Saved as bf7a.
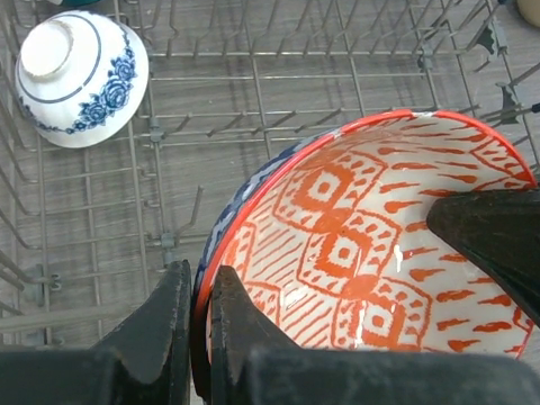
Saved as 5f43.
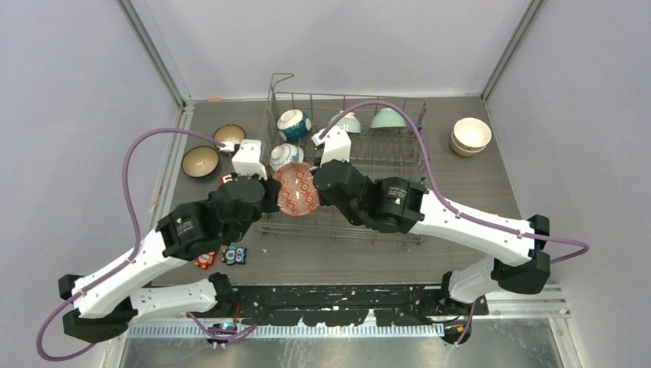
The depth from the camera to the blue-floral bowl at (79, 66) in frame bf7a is 14.4in.
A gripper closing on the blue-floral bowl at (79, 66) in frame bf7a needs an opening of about 4.2in.
